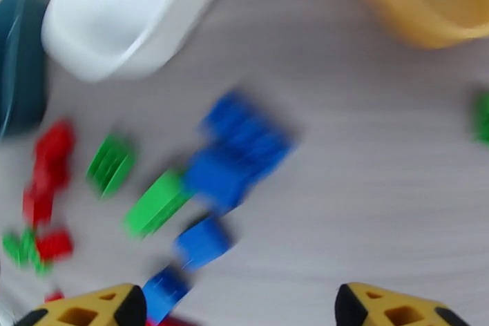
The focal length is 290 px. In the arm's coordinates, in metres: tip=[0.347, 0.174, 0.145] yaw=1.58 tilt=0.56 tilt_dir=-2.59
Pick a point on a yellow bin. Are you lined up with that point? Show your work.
Yellow bin: at (447, 7)
Going straight down, the gripper lands at: (302, 220)
Error right in the picture ≈ 0.135 m
Error up in the picture ≈ 0.173 m
Picture right, in the arm's axes = (cos(yaw), sin(yaw)) = (cos(1.58), sin(1.58)) = (-0.009, 1.000)
Picture up, in the arm's axes = (-sin(yaw), cos(yaw)) = (-1.000, -0.009)
Move = error right × picture right + error up × picture up = 0.135 × (-0.009, 1.000) + 0.173 × (-1.000, -0.009) = (-0.174, 0.133) m
New position = tip + move = (0.347, 0.174) + (-0.174, 0.133) = (0.173, 0.307) m
Length of the move = √((-0.174)² + 0.133²) = 0.219 m
Lined up (within 0.02 m)? 0.219 ≥ 0.02, so no
